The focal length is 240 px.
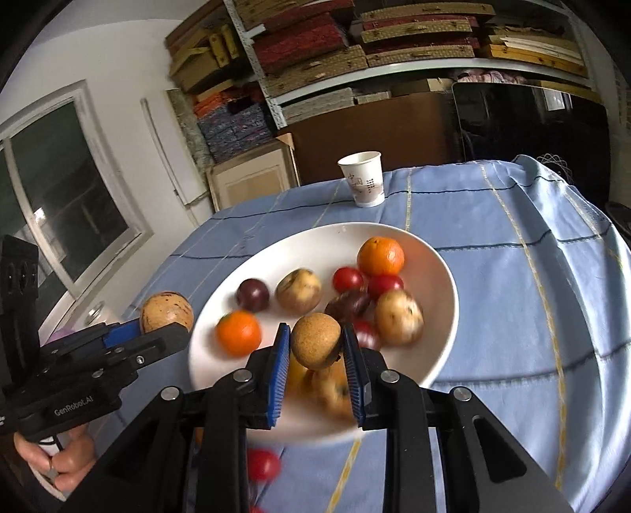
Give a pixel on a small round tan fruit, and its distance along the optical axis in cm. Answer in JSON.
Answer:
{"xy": [316, 342], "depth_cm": 11.1}

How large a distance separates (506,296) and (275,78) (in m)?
1.369

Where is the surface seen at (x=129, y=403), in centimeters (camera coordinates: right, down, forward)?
(-25.4, 18.1, 21.6)

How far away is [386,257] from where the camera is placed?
221mm

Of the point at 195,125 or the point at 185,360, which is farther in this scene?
the point at 195,125

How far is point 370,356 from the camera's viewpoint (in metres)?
0.096

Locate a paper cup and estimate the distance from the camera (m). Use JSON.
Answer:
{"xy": [364, 180], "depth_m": 0.370}

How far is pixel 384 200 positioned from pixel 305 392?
1.138 ft

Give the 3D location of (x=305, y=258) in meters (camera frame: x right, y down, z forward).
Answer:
(-0.016, -0.014, 0.312)

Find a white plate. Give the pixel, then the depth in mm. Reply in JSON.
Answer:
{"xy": [442, 284], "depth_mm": 186}

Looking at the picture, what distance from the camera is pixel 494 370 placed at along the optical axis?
0.138 m

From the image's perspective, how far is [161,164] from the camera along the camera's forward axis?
1181 mm

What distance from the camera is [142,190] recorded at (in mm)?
1099

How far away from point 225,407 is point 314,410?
0.380ft

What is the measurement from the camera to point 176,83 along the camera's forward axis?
43.90 inches

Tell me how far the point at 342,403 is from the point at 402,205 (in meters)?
0.322

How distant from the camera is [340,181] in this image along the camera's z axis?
527mm

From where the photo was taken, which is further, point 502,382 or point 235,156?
point 235,156

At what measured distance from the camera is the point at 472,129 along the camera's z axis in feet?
2.512

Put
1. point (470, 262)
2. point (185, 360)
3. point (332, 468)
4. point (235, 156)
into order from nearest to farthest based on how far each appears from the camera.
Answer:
point (332, 468) < point (470, 262) < point (185, 360) < point (235, 156)

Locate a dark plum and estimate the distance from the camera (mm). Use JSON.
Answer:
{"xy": [252, 294], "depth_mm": 249}
